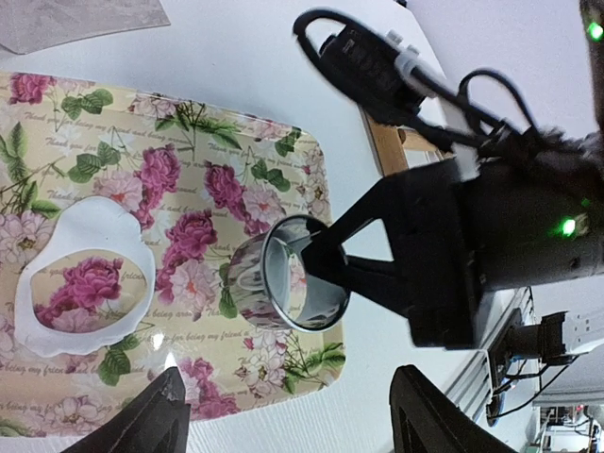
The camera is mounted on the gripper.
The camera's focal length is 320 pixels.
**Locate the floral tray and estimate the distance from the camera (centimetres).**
[236, 160], 24 centimetres

